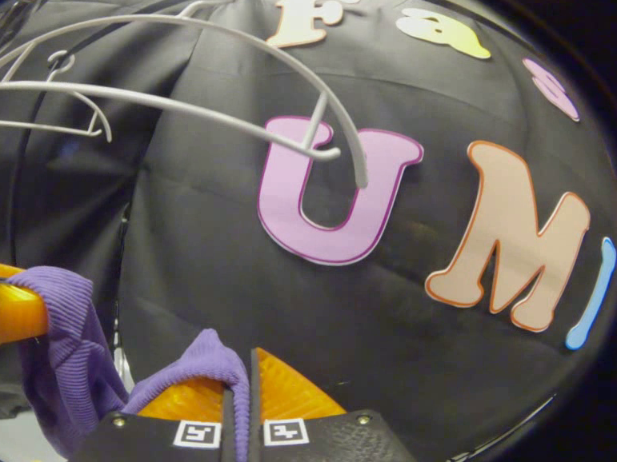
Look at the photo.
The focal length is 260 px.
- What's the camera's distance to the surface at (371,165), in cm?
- 41.6 centimetres.
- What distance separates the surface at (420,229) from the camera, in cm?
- 39.1 centimetres.
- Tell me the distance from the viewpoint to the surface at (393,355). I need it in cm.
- 39.1 centimetres.
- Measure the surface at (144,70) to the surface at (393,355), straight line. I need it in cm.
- 92.3 centimetres.
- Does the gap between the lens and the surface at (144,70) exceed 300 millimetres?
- Yes.
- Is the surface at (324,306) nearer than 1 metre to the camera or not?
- Yes.
